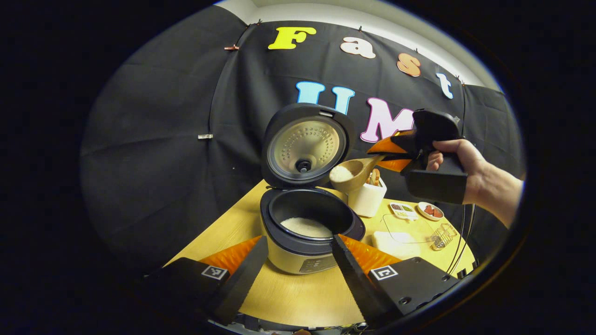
### What's the range from the camera to the spot at pixel (301, 272)? Measure in inches.
9.9 in

### Give me the range from the camera to the spot at pixel (405, 86). Measure in inches.
23.4 in

### Please identify which of the spot at pixel (368, 123) and the spot at pixel (304, 119) is nearest the camera.
the spot at pixel (304, 119)

### Which is further into the scene, the spot at pixel (278, 73) or the spot at pixel (248, 199)?
the spot at pixel (278, 73)

